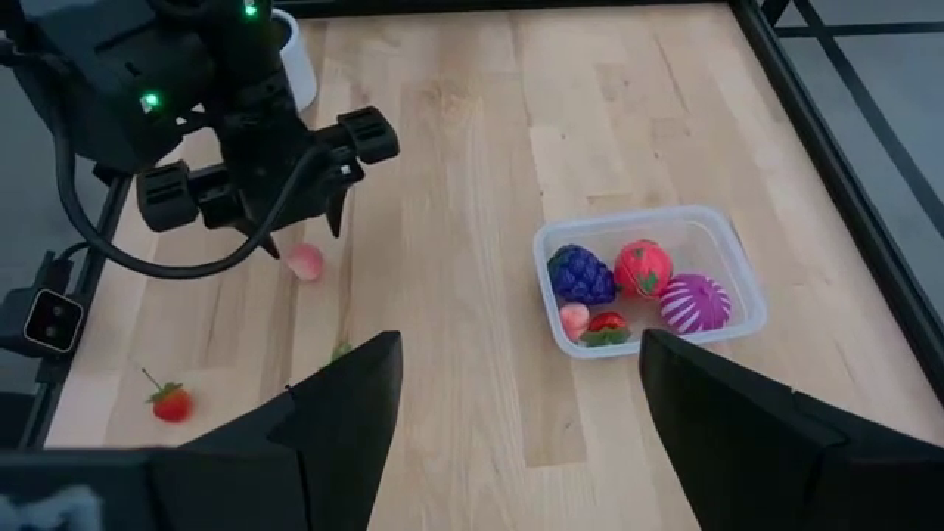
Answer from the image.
the purple berry from gripper fingertips (cm) ... 30
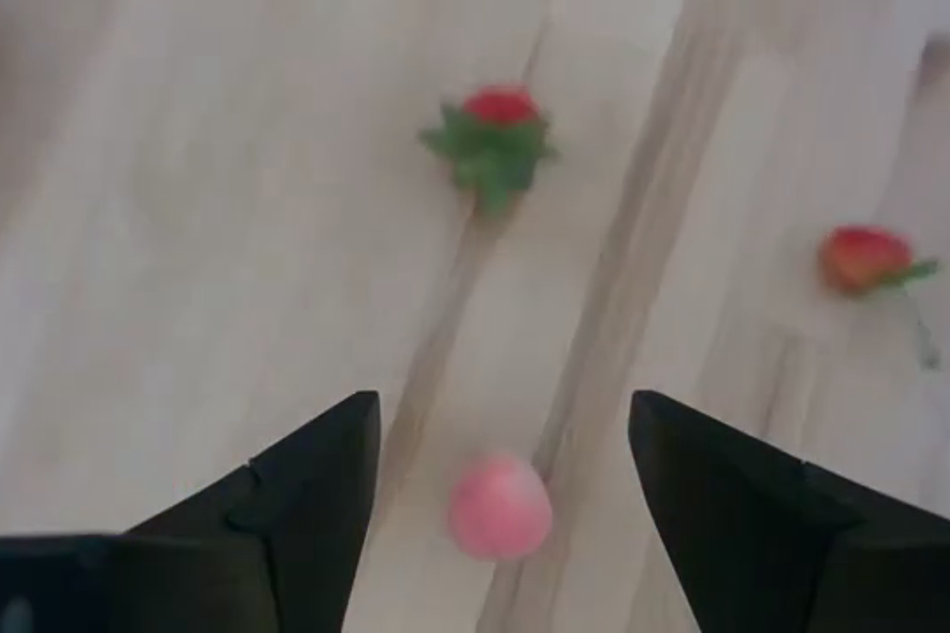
the pink ball fruit at (502, 507) from gripper fingertips (cm) ... 6
